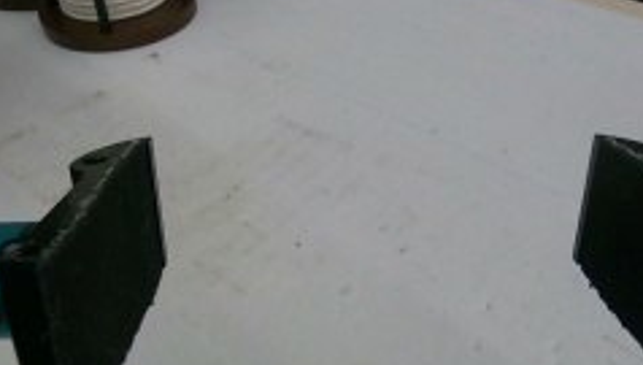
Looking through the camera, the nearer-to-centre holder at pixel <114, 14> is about 15.3 inches away.
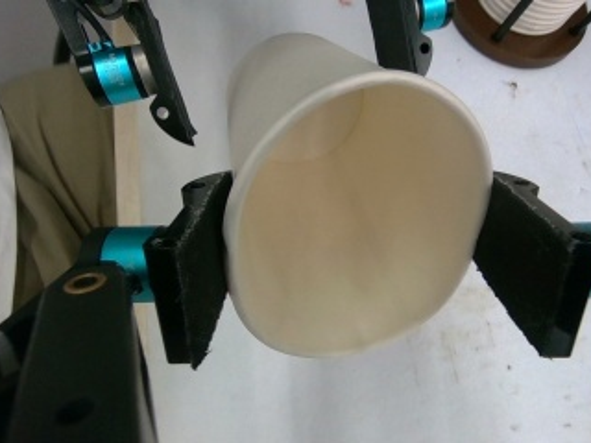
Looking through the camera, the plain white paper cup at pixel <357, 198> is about 6.1 inches away.
